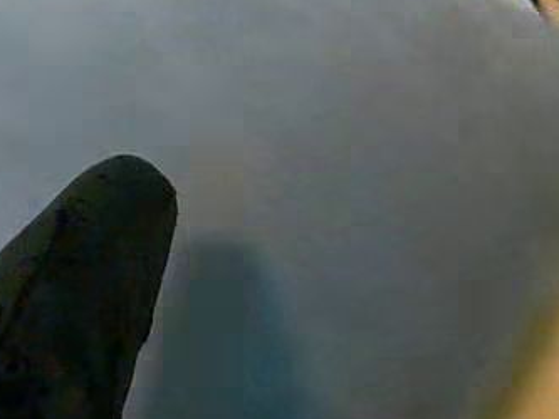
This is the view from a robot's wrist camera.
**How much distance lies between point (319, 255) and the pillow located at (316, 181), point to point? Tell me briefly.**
About 0.016 m apart.

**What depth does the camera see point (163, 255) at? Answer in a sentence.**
It's 0.102 m away.

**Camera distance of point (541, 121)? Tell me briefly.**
Around 0.175 m.

